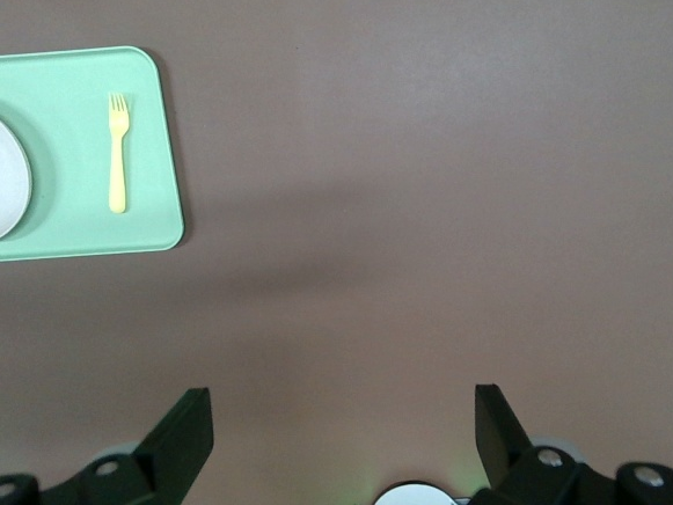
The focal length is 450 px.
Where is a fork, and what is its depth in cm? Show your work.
Position in the image: (117, 104)
Edge pixels: (119, 94), (119, 212)
Size in the image = 212 - 94 = 118 px
Physical size ≈ 15.6 cm
Depth = focal length × physical size / size in the image = 450 × 15.6 / 118 = 59.5 cm
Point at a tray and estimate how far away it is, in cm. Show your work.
Position in the image: (52, 93)
Edge pixels: (79, 50), (92, 254)
Size in the image = √((92 - 79)² + (254 - 50)²) = 204 px
Physical size ≈ 26.9 cm
Depth = focal length × physical size / size in the image = 450 × 26.9 / 204 = 59.3 cm
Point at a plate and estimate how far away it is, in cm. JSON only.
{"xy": [14, 163], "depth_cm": 59.3}
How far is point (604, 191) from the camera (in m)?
0.590
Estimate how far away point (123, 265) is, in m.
0.631
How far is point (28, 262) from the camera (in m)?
0.634
